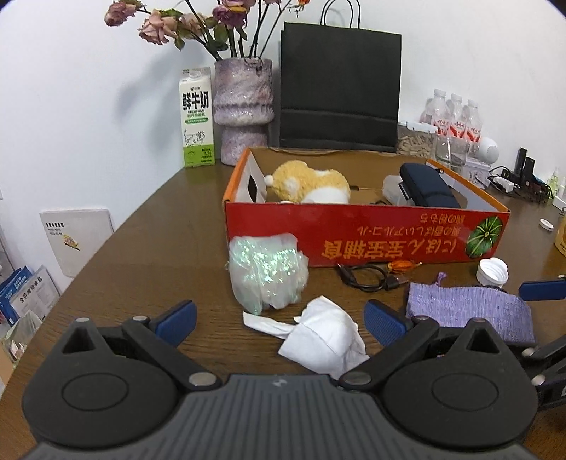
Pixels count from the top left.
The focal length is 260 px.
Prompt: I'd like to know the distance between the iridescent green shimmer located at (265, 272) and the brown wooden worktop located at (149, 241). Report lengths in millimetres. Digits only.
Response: 202

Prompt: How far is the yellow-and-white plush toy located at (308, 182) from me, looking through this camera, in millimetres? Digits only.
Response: 328

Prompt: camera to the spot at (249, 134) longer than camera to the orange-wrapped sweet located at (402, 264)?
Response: yes

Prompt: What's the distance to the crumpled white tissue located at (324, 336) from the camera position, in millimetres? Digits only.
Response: 161

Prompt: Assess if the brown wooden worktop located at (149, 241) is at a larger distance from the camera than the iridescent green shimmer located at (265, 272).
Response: yes

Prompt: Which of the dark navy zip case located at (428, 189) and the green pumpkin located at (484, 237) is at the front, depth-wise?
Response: green pumpkin

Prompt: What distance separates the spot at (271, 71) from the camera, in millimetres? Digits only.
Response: 503

